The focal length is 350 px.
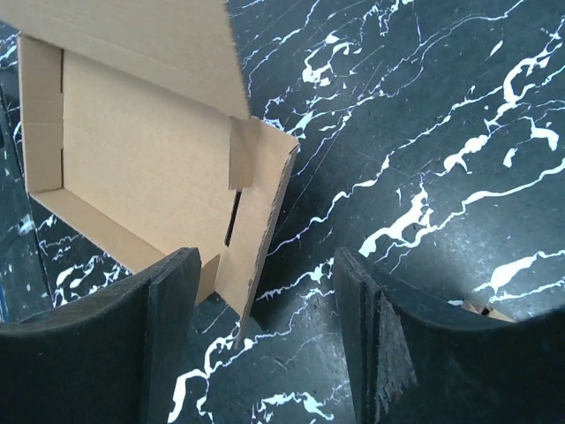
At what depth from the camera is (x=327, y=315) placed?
222mm

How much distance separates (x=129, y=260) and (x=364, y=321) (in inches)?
8.29

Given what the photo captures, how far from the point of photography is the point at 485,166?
0.655ft

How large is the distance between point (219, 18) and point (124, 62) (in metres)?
0.09

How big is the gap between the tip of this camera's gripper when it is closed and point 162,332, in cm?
5.6

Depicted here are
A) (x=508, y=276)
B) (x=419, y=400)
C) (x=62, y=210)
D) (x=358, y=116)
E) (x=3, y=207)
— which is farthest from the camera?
(x=3, y=207)

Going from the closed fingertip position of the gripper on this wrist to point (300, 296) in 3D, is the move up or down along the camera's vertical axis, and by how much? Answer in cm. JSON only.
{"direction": "down", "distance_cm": 3.7}

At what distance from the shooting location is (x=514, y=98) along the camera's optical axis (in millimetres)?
199

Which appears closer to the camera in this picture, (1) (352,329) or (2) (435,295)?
(1) (352,329)

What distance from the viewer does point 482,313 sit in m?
0.19

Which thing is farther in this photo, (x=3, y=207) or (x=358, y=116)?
(x=3, y=207)

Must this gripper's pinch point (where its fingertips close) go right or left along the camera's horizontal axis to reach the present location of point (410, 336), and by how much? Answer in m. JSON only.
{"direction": "right", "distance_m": 0.033}

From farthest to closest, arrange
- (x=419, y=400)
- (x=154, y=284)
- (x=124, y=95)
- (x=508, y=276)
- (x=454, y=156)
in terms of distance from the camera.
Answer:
(x=124, y=95) > (x=454, y=156) > (x=508, y=276) > (x=154, y=284) > (x=419, y=400)

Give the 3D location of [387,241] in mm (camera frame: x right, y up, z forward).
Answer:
(65, -16, 215)

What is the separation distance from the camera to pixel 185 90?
0.16m

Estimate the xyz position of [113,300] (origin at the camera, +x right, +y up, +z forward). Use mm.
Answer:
(-42, -21, 85)

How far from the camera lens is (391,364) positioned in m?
0.08

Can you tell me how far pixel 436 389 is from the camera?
62 millimetres

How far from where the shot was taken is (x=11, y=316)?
356mm

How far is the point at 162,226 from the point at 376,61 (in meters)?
0.20

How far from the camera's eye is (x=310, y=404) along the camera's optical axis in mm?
217

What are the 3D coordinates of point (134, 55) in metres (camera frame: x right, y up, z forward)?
(-0.074, 0.080, 0.172)

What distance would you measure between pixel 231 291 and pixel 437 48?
0.686 feet

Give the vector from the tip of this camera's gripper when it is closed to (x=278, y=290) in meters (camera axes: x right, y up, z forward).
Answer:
(0.005, -0.035, 0.089)

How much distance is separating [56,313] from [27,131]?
27.5 centimetres

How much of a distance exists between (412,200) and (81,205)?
276 mm

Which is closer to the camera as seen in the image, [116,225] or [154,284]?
[154,284]
